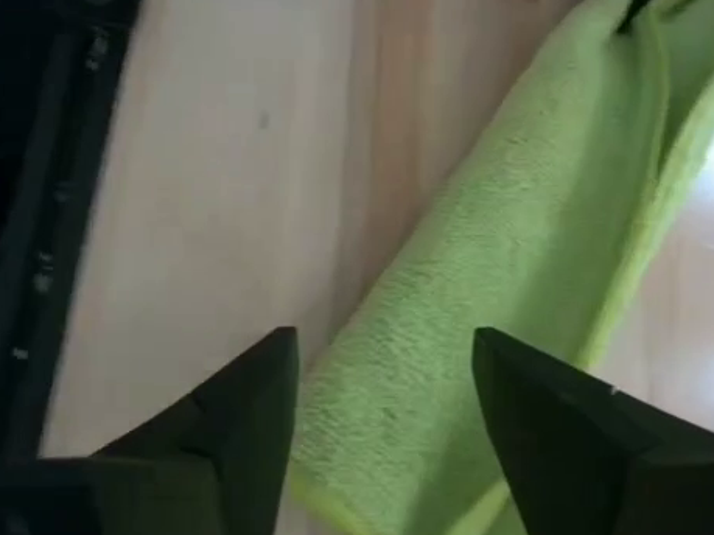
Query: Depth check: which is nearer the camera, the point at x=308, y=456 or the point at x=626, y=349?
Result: the point at x=308, y=456
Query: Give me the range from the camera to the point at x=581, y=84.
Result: 18.3 cm
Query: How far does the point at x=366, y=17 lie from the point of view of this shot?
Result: 17.7 cm
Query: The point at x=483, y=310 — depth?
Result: 15.3 cm
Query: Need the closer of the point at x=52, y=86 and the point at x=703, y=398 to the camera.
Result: the point at x=52, y=86
